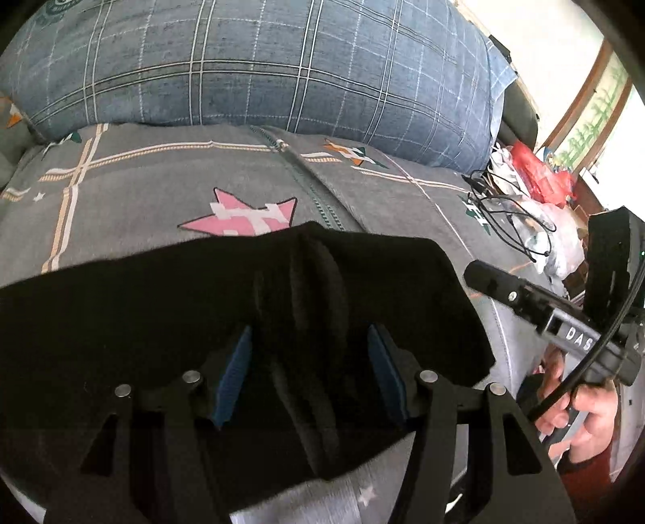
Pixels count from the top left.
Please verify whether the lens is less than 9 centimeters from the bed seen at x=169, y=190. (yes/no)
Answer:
No.
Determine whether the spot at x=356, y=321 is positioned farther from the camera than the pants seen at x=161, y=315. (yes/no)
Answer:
Yes.
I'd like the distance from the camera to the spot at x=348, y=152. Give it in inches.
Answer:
Depth: 13.7 inches.
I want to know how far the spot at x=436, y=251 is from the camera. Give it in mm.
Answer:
Maybe 167 millimeters.
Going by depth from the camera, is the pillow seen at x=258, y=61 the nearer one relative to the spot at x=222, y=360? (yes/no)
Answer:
No.
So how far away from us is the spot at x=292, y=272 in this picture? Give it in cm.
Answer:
13.4 centimeters, roughly.
